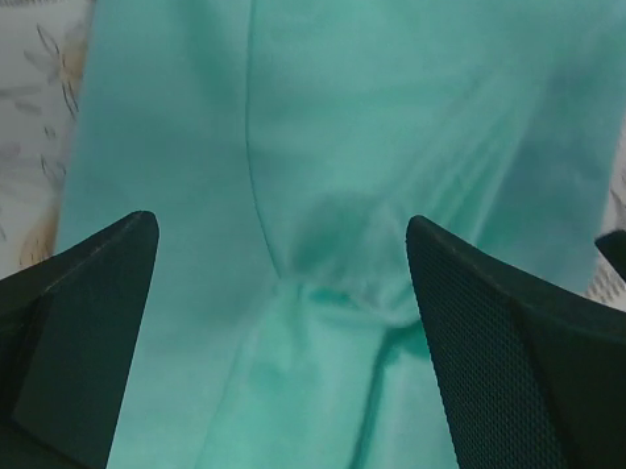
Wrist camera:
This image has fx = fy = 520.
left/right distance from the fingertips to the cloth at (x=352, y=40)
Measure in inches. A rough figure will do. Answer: right 1 inch
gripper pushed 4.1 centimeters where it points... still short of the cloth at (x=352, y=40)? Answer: yes
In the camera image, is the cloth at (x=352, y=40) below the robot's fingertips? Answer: no
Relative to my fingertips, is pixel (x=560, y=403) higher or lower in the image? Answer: lower
